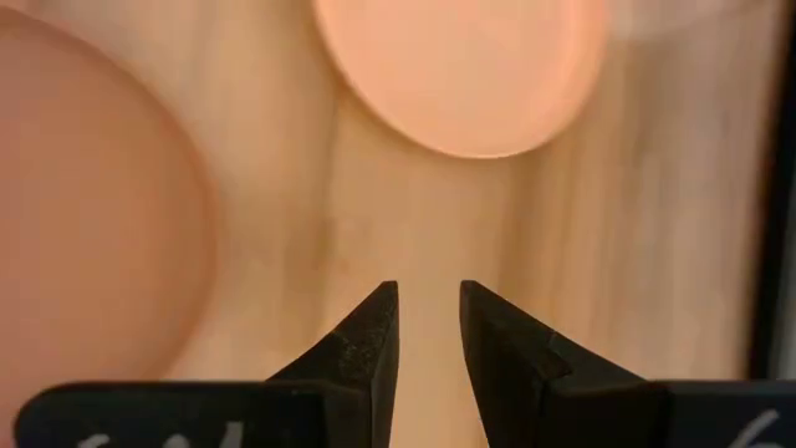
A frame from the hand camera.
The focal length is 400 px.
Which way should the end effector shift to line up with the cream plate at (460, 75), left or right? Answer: Right.
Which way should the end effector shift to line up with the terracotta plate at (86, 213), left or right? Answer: Left.
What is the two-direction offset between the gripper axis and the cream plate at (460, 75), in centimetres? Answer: Right 2.7 cm, then up 5.6 cm.
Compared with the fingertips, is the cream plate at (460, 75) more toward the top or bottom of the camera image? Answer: Top.
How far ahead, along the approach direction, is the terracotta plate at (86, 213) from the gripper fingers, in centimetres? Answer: 7.4 cm.
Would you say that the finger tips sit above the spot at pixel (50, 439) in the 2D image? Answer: Yes.
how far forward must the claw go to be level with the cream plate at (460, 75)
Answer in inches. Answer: 6.3 in.
